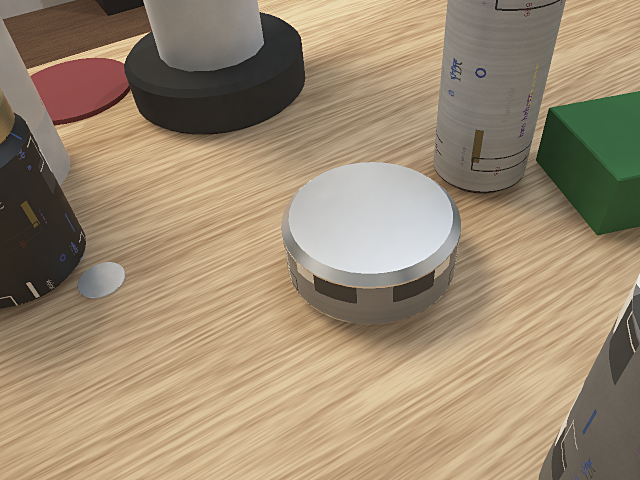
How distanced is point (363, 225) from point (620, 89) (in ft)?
0.806

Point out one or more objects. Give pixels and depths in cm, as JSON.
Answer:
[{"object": "can", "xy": [371, 242], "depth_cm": 24.6}, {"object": "coaster", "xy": [81, 88], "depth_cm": 43.0}]

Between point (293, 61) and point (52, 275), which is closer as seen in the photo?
point (52, 275)

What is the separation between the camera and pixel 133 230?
0.315 metres

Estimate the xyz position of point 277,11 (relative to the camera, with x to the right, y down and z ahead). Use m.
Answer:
(-0.040, -0.213, 0.515)

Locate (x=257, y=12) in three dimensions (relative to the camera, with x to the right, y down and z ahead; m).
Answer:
(-0.042, -0.154, 0.374)

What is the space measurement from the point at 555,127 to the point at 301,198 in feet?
0.487

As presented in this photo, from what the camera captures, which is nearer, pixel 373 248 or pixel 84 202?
pixel 373 248

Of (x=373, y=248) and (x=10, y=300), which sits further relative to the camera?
(x=10, y=300)

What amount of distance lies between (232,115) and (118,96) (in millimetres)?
110

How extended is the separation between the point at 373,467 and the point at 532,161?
0.211m

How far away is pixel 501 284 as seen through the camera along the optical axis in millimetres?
268

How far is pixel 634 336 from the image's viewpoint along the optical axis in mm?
119

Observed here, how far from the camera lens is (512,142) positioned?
0.287m

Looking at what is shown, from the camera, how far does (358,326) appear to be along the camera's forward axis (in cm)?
25.7

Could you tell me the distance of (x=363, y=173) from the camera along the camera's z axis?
281 millimetres

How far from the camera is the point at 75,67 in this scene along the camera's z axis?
456mm

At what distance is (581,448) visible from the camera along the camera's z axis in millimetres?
150
